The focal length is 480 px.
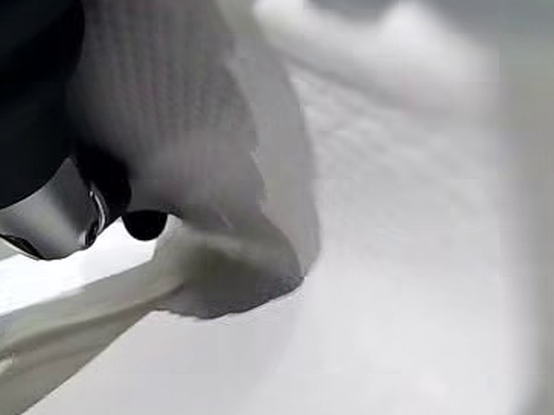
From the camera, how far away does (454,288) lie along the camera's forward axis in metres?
0.08

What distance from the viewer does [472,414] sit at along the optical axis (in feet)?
0.27

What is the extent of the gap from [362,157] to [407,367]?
40mm

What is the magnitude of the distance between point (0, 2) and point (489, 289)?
7.5 centimetres

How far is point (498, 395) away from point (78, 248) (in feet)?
0.25

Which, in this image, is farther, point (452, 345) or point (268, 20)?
point (452, 345)

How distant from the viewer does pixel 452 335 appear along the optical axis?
84 mm

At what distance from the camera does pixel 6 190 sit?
2.73 inches

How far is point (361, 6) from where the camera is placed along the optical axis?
0.176ft

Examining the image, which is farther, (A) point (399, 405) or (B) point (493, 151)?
(A) point (399, 405)

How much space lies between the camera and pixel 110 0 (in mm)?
64

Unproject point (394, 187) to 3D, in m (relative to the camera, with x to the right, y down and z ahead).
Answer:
(0.016, -0.003, 0.072)

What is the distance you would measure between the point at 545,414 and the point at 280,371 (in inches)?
1.65

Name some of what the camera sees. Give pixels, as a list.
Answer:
- slipper (375,248)

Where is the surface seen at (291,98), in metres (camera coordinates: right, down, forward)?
(0.002, -0.015, 0.068)

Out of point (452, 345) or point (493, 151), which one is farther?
point (452, 345)

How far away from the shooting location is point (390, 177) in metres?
0.07

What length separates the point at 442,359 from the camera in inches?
3.39
